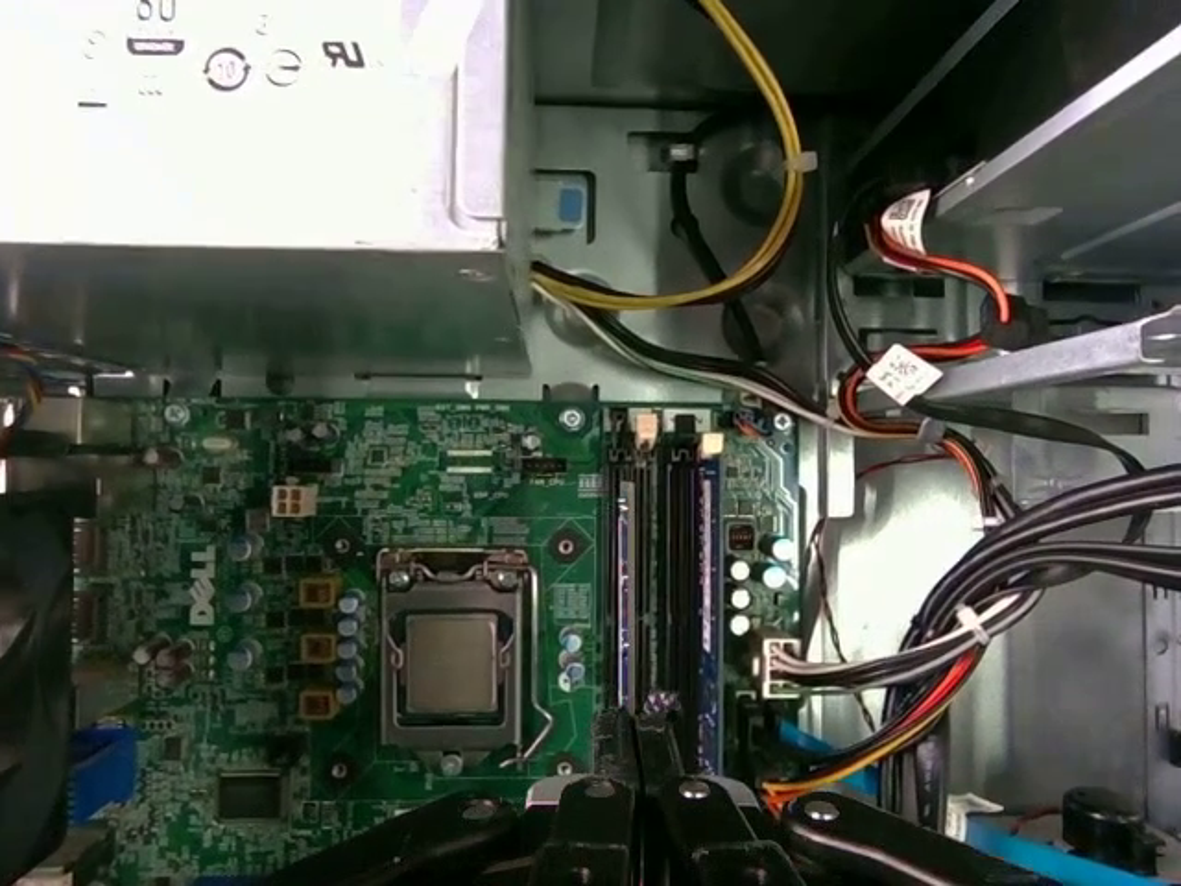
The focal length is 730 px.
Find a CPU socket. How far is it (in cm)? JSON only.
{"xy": [453, 604], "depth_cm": 24.1}
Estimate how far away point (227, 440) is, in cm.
24.5
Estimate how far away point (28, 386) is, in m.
0.194
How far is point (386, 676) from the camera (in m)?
0.240
